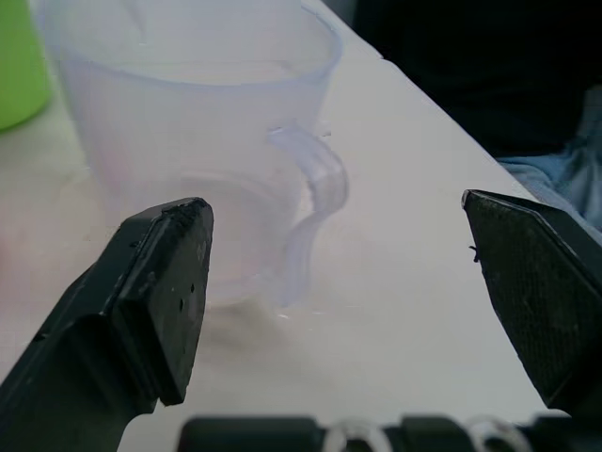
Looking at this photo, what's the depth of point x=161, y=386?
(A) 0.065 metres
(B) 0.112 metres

(A) 0.065 metres

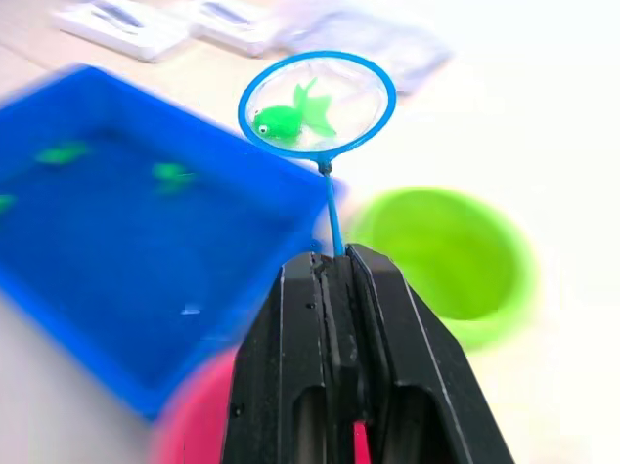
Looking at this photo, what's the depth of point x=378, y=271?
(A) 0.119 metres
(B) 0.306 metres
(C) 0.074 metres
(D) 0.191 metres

(C) 0.074 metres

